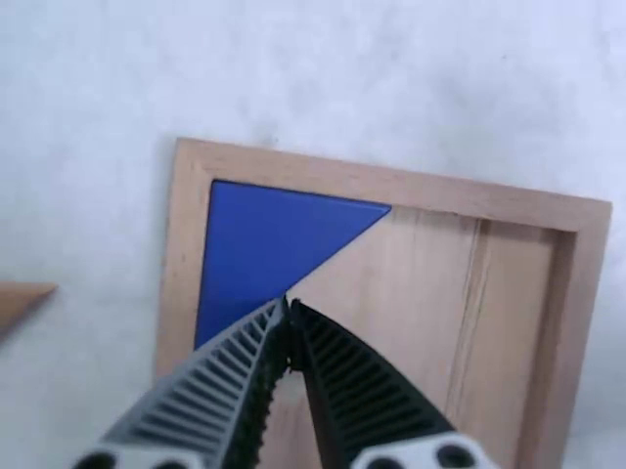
How far from the camera would you say the surface at x=7, y=195 is?
A. 57 mm
B. 119 mm
C. 83 mm
D. 40 mm
Answer: B
How far from the camera would you say the surface at x=351, y=374 is?
A. 55 mm
B. 97 mm
Answer: B
How far from the camera would you say the surface at x=125, y=49 is?
A. 281 mm
B. 122 mm
C. 185 mm
Answer: B
How far from the camera would you say the blue triangle @ x=265, y=245 is?
A. 278 mm
B. 131 mm
Answer: B
How far from the camera would you say the surface at x=54, y=80 is?
A. 27 mm
B. 73 mm
C. 44 mm
D. 121 mm
Answer: D
How far from the camera would you say the surface at x=536, y=46 is?
A. 75 mm
B. 44 mm
C. 130 mm
Answer: C
